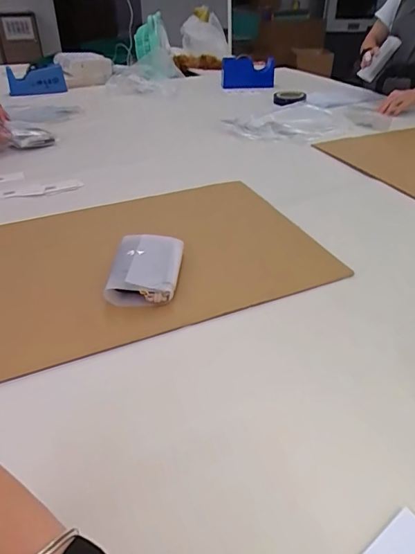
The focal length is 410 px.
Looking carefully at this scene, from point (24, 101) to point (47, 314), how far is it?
1.051 metres

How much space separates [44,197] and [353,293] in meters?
0.623

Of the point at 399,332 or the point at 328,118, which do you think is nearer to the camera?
the point at 399,332

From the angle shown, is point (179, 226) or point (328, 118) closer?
point (179, 226)

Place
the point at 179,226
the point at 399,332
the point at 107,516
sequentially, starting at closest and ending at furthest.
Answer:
the point at 107,516 → the point at 399,332 → the point at 179,226

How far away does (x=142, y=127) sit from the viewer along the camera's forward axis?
129.2cm

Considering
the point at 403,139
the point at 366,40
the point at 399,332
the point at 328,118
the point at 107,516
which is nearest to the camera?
the point at 107,516

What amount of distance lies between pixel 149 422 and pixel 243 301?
0.696ft

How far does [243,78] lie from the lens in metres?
1.563

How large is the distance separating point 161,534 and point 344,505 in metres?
0.171

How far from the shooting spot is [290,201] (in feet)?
2.826

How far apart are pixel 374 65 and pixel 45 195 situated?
1.120 m

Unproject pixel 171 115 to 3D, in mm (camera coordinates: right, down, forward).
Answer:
(-122, -542, 1388)

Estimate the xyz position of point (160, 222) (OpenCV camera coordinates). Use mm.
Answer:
(-85, -98, 744)

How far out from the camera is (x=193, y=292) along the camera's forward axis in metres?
0.589

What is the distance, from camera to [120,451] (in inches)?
16.54

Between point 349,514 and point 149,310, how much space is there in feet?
1.061

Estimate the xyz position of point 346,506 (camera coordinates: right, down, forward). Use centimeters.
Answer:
(12.9, 21.3, 38.4)

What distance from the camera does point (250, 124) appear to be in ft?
3.790

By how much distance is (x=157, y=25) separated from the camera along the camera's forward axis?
185.7 cm

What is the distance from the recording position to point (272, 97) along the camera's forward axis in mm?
1362

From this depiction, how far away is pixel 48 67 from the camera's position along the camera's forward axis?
1442 mm
